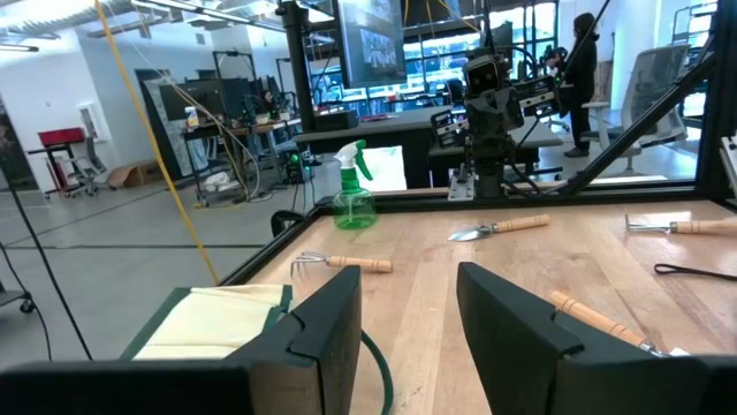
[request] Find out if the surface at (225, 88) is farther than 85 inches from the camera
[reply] yes
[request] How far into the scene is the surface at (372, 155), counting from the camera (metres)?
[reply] Close to 1.138 metres.
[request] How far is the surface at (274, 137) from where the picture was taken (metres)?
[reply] Its depth is about 5.074 metres.
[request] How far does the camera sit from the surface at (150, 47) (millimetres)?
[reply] Depth: 5167 millimetres.
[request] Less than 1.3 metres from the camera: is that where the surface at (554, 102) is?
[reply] yes
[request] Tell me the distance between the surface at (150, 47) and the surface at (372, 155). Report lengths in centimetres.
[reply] 550.5 centimetres
